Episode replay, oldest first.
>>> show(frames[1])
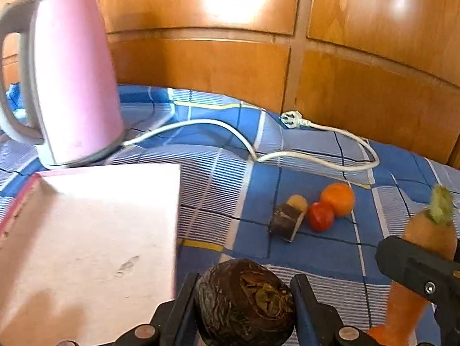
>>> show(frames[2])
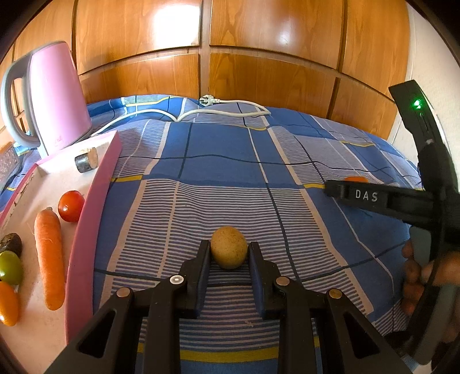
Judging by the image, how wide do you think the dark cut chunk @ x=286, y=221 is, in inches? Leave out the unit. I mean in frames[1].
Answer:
1.0
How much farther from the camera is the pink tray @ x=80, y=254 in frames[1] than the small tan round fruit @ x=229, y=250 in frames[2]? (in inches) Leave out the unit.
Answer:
4.2
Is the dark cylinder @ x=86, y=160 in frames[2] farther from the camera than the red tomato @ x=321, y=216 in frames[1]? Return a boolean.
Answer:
false
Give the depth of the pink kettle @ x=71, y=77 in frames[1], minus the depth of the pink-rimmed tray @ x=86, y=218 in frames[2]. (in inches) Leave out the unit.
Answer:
5.9
